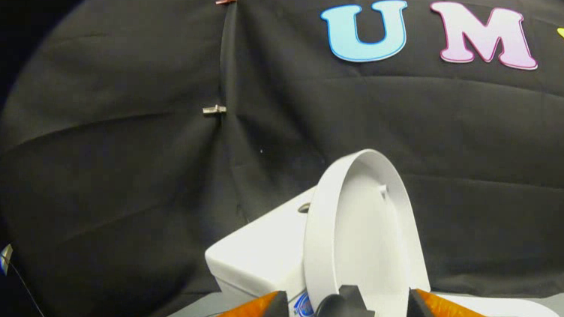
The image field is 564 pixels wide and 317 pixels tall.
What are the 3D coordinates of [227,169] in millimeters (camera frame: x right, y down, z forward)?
(-254, 52, 1124)

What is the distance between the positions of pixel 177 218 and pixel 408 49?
1.15 m

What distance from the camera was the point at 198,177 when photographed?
40.54 inches

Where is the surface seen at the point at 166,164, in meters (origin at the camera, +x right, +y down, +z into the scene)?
(-0.470, 0.008, 0.921)

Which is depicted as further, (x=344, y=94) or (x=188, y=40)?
(x=188, y=40)

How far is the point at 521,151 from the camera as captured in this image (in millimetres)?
509

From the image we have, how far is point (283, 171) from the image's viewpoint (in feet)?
3.40

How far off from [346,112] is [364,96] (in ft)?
0.29

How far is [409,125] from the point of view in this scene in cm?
71.9

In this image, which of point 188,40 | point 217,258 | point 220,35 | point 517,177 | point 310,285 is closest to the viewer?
point 310,285

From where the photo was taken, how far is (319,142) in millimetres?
903

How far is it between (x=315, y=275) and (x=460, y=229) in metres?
0.79

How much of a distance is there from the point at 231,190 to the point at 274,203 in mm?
221

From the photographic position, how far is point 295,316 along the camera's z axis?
0.604 feet

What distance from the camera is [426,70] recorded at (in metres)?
0.67

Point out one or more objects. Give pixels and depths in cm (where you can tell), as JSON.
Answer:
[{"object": "black cloth wall", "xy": [110, 164]}, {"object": "white toilet", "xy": [253, 258], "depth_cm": 21.0}, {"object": "dark round knob", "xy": [339, 315]}]

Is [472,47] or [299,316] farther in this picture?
[472,47]

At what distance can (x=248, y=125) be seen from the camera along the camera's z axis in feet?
3.54
